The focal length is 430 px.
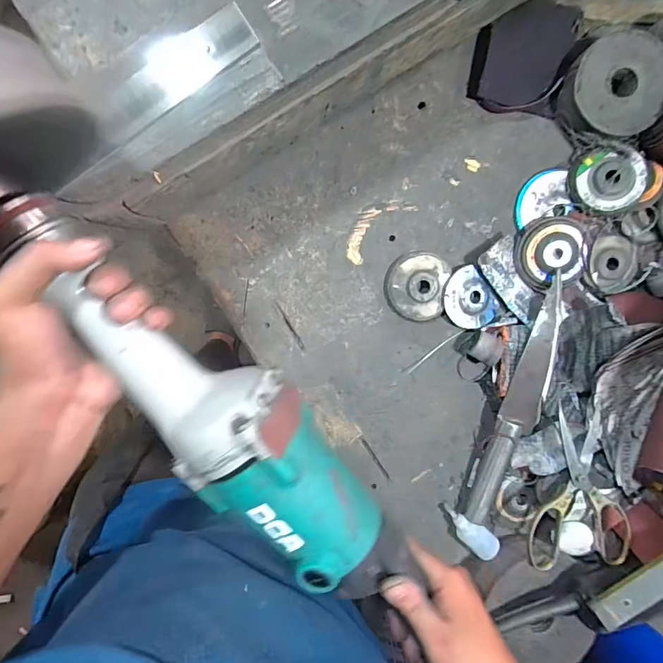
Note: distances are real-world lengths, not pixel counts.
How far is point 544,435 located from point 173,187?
1.642 feet

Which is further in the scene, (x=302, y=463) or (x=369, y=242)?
(x=369, y=242)

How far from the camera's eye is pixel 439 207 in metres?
0.512

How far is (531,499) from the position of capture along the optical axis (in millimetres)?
552

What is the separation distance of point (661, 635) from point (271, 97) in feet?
2.658

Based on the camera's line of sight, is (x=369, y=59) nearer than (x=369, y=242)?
Yes

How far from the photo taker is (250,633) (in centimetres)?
25.5

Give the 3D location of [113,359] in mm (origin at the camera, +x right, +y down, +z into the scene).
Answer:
(-145, 18, 285)

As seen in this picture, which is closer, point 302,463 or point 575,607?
point 302,463

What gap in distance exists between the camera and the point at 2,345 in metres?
0.238

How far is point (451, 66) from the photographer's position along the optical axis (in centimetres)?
49.0

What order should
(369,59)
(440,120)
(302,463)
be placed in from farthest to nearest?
(440,120) > (369,59) > (302,463)

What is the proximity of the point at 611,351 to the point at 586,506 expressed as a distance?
19.5 cm

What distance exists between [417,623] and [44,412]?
306 millimetres

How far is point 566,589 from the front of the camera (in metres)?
0.519

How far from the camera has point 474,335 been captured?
52.7 cm

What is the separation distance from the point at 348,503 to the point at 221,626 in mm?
113

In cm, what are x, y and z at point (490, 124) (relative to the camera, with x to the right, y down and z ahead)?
(18.5, -24.0, 49.9)

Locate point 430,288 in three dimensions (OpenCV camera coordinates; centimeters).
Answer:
(11.7, -5.1, 50.9)

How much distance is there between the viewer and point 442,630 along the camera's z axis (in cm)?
33.2

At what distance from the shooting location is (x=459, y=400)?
1.790ft

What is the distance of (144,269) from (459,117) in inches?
15.89

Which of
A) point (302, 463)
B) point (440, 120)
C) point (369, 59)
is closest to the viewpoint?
point (302, 463)
